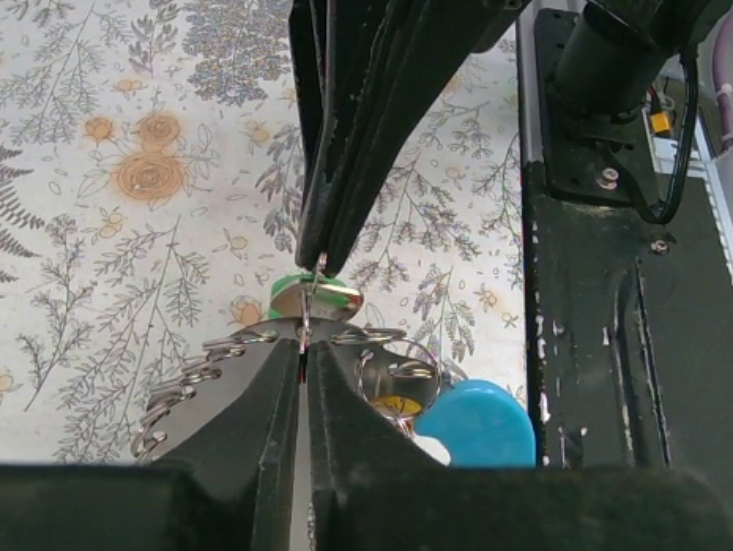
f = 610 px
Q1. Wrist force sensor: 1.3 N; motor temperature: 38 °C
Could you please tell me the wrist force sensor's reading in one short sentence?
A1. The wrist force sensor reads 1.3 N.

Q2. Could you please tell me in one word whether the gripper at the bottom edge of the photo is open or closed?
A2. Closed

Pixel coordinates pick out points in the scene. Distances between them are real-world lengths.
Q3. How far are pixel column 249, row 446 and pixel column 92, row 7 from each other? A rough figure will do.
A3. 482 mm

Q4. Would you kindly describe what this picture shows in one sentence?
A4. Dark gripper fingers at the bottom and a black, jaw-like tool at the top meet near a shiny metal container with rings along its rim, on a floral-patterned surface beside a round blue object and a worn black metal base.

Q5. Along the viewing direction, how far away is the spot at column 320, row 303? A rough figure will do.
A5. 164 mm

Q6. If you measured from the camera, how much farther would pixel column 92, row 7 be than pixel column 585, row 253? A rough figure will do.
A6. 80 mm

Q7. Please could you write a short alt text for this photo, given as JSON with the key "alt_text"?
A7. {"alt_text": "Two black gripping tools above a metal container rimmed with rings, on a floral-patterned surface"}

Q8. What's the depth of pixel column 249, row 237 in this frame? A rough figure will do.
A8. 355 mm

